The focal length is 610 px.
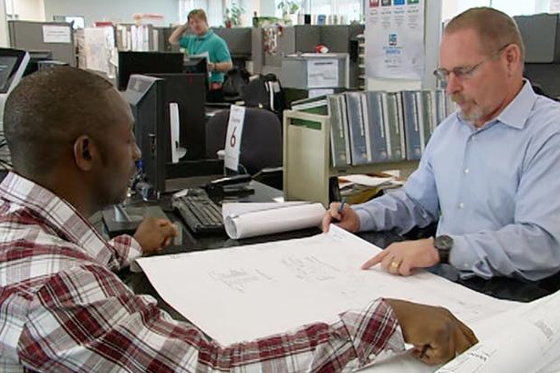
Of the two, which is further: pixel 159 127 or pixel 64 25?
pixel 64 25

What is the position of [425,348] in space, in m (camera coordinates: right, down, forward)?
(0.18, 0.20, 0.76)

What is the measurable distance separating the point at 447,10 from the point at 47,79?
4.30 m

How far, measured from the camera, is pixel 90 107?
0.76 metres

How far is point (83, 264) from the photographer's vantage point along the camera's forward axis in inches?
26.3

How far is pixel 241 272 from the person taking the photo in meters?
1.15

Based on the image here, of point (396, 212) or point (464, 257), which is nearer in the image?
point (464, 257)

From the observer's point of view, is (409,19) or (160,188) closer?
(160,188)

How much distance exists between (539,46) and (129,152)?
221 cm

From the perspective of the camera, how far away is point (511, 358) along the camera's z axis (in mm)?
625

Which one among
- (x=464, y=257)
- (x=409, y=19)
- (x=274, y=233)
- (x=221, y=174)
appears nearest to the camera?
(x=464, y=257)

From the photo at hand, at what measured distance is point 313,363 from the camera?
0.73 metres

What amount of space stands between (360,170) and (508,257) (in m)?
0.77

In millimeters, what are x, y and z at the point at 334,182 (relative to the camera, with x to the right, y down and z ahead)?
(164, -11, 1855)

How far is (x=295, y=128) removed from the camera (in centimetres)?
188

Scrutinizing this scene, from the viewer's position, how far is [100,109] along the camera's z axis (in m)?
0.77

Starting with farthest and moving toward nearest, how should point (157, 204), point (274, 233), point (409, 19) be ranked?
point (409, 19), point (157, 204), point (274, 233)

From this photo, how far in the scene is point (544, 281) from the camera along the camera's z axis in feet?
4.17

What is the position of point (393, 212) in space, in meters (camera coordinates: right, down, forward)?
(0.29, 0.06, 1.55)

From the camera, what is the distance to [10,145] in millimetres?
758

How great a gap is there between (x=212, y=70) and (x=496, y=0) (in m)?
2.59

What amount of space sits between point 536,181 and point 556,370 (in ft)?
2.45

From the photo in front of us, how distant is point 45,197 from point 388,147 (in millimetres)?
1390
